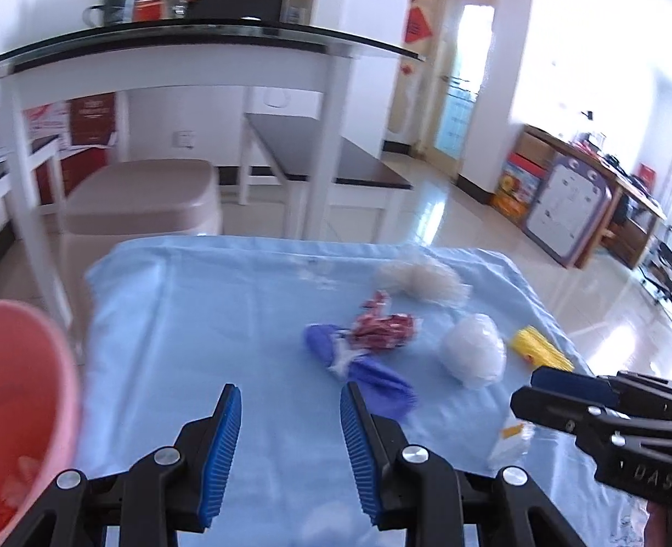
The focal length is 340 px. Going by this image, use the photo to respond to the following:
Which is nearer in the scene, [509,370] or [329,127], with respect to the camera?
[509,370]

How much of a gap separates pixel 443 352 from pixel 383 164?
750 mm

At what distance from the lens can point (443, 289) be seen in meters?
0.337

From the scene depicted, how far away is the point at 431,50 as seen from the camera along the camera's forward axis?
2734 mm

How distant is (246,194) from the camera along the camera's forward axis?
159.2 cm

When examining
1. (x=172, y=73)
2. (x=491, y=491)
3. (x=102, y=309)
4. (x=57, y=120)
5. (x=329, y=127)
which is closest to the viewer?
(x=491, y=491)

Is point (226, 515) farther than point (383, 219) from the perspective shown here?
No

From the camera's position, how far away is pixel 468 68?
265.7cm

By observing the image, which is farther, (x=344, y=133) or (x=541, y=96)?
(x=541, y=96)

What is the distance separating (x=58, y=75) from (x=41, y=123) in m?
1.180

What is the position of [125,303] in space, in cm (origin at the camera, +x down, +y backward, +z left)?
(2.3, -25.3, 18.2)

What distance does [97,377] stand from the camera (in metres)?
0.189

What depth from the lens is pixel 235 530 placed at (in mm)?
141

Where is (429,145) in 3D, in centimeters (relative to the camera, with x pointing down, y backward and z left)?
(-133.2, -325.0, -98.6)

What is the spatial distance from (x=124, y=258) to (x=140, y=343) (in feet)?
0.360

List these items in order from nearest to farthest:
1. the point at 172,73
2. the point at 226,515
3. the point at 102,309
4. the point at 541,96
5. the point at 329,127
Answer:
the point at 226,515 < the point at 102,309 < the point at 172,73 < the point at 329,127 < the point at 541,96

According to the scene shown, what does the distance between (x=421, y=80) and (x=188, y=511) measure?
11.857 ft

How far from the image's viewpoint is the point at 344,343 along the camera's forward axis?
0.249 m

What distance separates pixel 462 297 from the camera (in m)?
0.340

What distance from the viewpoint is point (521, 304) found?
0.383 meters

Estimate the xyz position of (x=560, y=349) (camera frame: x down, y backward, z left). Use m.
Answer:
(0.081, -0.336, -0.274)

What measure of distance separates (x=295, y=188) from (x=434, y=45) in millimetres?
3075

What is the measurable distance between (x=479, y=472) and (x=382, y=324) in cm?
13.9
